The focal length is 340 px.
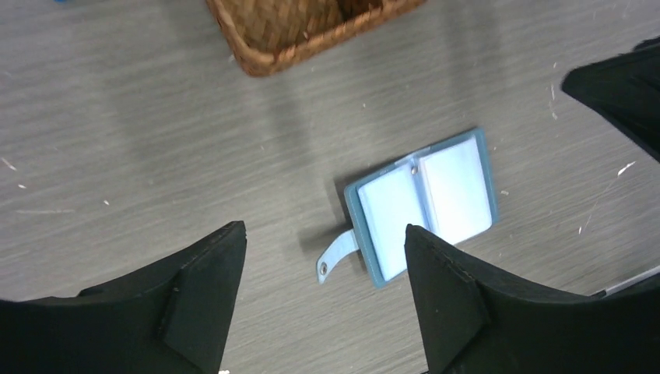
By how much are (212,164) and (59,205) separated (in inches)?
4.62

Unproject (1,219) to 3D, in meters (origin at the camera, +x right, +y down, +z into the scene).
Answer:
(-0.245, 0.024, 0.249)

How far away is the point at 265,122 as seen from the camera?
282 millimetres

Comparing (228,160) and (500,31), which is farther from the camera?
(500,31)

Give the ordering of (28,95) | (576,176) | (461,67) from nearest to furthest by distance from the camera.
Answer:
(28,95), (461,67), (576,176)

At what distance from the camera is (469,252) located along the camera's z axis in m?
0.361

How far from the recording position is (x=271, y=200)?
296 mm

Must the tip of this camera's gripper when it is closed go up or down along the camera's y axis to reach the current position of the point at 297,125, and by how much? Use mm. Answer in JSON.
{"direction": "up", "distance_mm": 72}

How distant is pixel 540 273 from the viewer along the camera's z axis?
0.393 m

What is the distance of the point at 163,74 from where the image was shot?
0.839 ft

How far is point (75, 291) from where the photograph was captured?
271mm

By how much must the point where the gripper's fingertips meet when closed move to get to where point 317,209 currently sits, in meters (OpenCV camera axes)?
(-0.009, 0.002, 0.159)

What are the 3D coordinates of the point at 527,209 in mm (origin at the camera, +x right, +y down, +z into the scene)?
(218, 25, 369)

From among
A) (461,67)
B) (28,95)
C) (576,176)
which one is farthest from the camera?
(576,176)

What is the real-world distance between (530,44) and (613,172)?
0.193 metres

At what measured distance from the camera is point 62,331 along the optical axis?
0.049m

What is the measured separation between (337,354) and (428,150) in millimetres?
227

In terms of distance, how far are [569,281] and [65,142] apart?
0.537 meters

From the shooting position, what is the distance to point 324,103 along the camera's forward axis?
0.291 metres

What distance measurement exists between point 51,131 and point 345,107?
226mm

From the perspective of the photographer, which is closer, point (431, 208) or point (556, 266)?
point (431, 208)

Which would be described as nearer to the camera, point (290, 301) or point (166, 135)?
point (166, 135)

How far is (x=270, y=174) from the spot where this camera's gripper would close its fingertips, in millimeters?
153

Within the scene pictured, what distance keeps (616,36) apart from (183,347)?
477 millimetres

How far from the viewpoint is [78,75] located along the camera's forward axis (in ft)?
0.795

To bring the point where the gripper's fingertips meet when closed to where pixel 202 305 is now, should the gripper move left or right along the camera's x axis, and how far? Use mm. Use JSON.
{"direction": "left", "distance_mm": 34}

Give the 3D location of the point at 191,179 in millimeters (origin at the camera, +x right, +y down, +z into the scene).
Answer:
(-114, -7, 276)
